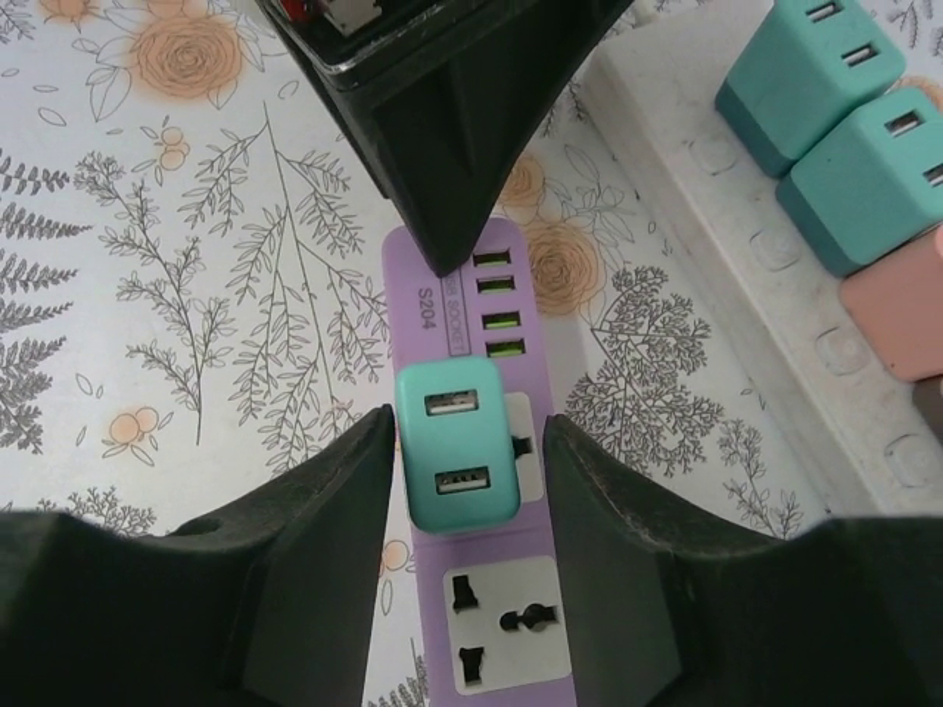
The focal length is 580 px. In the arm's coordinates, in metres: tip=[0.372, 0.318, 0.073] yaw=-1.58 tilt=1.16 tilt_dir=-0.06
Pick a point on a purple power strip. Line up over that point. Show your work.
Purple power strip: pixel (436, 312)
Spot straight below the gripper: (467, 425)
Gap right in the image ≈ -0.008 m
Gap up in the image ≈ 0.042 m
Image right, in the arm's axes = (cos(yaw), sin(yaw)) = (cos(-1.58), sin(-1.58)) = (-0.009, -1.000)
Image up, in the arm's axes = (-sin(yaw), cos(yaw)) = (1.000, -0.009)
Move = gap right · image right + gap up · image up = -0.008 · (-0.009, -1.000) + 0.042 · (1.000, -0.009) = (0.042, 0.008) m
Target = tip + move = (0.372, 0.318) + (0.042, 0.008) = (0.414, 0.326) m
Distance to move = √(0.042² + 0.008²) = 0.043 m
Lined up before the move (within 0.02 m)? 0.043 ≥ 0.02, so no
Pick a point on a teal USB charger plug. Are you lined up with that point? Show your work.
Teal USB charger plug: pixel (460, 467)
Spot straight below the gripper: (467, 425)
Gap right in the image ≈ -0.004 m
Gap up in the image ≈ -0.012 m
Image right, in the arm's axes = (cos(yaw), sin(yaw)) = (cos(-1.58), sin(-1.58)) = (-0.009, -1.000)
Image up, in the arm's axes = (-sin(yaw), cos(yaw)) = (1.000, -0.009)
Move = gap right · image right + gap up · image up = -0.004 · (-0.009, -1.000) + (-0.012) · (1.000, -0.009) = (-0.012, 0.004) m
Target = tip + move = (0.372, 0.318) + (-0.012, 0.004) = (0.360, 0.322) m
Distance to move = √((-0.012)² + 0.004²) = 0.013 m
Lined up (within 0.02 m)? 0.013 < 0.02, so yes
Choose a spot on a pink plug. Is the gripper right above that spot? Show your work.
Pink plug: pixel (892, 298)
Spot straight below the gripper: (467, 425)
Gap right in the image ≈ 0.136 m
Gap up in the image ≈ 0.045 m
Image right, in the arm's axes = (cos(yaw), sin(yaw)) = (cos(-1.58), sin(-1.58)) = (-0.009, -1.000)
Image up, in the arm's axes = (-sin(yaw), cos(yaw)) = (1.000, -0.009)
Move = gap right · image right + gap up · image up = 0.136 · (-0.009, -1.000) + 0.045 · (1.000, -0.009) = (0.044, -0.136) m
Target = tip + move = (0.372, 0.318) + (0.044, -0.136) = (0.416, 0.182) m
Distance to move = √(0.044² + (-0.136)²) = 0.143 m
Lined up (within 0.02 m)? 0.143 ≥ 0.02, so no
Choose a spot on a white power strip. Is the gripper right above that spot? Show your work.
White power strip: pixel (849, 420)
Spot straight below the gripper: (467, 425)
Gap right in the image ≈ 0.131 m
Gap up in the image ≈ 0.009 m
Image right, in the arm's axes = (cos(yaw), sin(yaw)) = (cos(-1.58), sin(-1.58)) = (-0.009, -1.000)
Image up, in the arm's axes = (-sin(yaw), cos(yaw)) = (1.000, -0.009)
Move = gap right · image right + gap up · image up = 0.131 · (-0.009, -1.000) + 0.009 · (1.000, -0.009) = (0.008, -0.131) m
Target = tip + move = (0.372, 0.318) + (0.008, -0.131) = (0.380, 0.187) m
Distance to move = √(0.008² + (-0.131)²) = 0.131 m
Lined up (within 0.02 m)? 0.131 ≥ 0.02, so no
